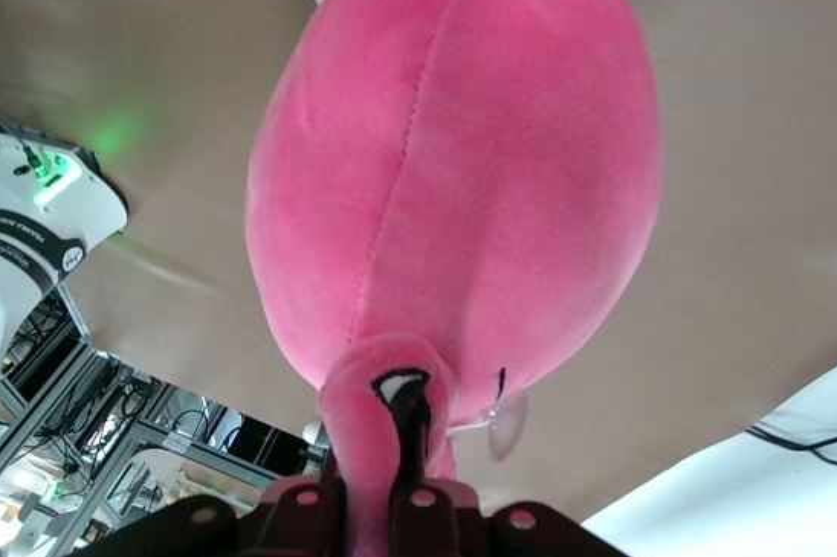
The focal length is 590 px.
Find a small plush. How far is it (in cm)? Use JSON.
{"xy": [454, 189], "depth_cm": 14.9}
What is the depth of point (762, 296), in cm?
61.4
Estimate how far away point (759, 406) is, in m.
0.756
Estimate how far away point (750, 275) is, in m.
0.598
